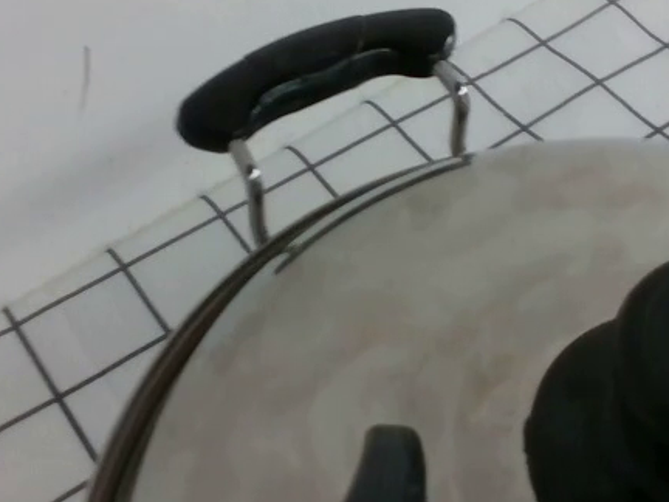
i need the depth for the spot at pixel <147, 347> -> 424 mm
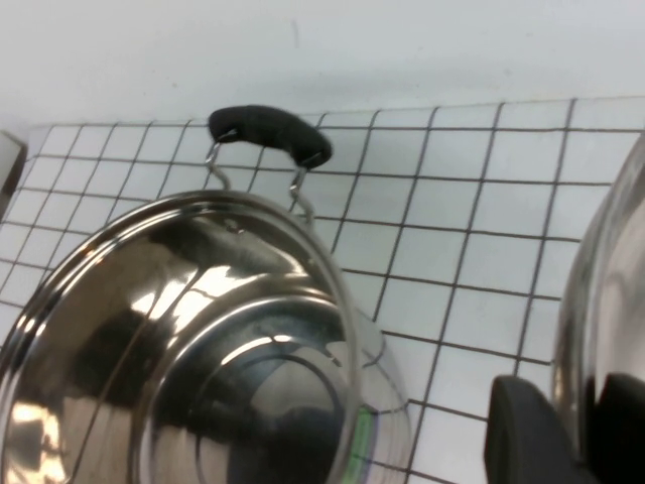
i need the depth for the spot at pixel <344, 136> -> 497 mm
